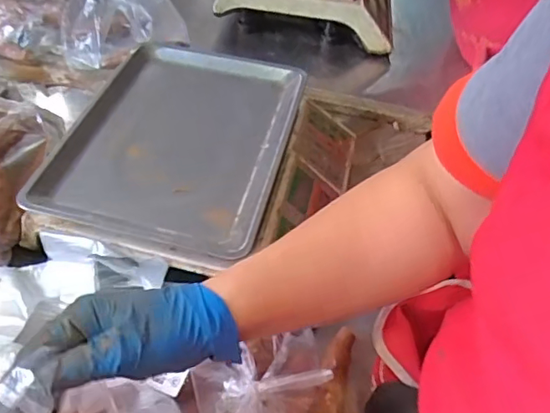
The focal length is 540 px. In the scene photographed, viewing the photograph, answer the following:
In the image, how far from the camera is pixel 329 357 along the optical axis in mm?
529

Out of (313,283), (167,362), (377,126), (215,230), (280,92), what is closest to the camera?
(167,362)

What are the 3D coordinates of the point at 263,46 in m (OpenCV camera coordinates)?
(-0.023, -0.301, 1.024)

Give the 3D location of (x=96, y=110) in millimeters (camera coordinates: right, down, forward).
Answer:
(-217, -116, 645)

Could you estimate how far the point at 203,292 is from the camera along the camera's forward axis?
12.93 inches

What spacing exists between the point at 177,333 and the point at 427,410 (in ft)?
0.51

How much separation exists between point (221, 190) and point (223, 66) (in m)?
0.22

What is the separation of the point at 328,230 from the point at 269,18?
68.5 centimetres

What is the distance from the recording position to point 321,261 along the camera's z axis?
0.35 metres

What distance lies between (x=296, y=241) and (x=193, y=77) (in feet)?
1.43

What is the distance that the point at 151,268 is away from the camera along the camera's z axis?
1.839ft

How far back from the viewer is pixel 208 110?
71.7 cm

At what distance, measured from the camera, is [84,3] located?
0.90 m

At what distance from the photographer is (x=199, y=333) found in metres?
0.31

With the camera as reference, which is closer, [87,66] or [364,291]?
[364,291]

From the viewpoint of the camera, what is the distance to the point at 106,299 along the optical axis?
31.3cm

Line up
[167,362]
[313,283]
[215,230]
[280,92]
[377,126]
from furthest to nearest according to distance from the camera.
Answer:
[377,126] > [280,92] > [215,230] > [313,283] > [167,362]

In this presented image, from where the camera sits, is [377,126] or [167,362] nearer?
[167,362]

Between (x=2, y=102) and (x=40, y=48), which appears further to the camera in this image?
(x=40, y=48)

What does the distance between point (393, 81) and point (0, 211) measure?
2.088 ft

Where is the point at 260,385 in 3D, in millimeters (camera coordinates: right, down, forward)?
(-12, 146, 444)

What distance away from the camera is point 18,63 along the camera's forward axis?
0.87 meters

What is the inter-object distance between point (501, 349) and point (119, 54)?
0.77m
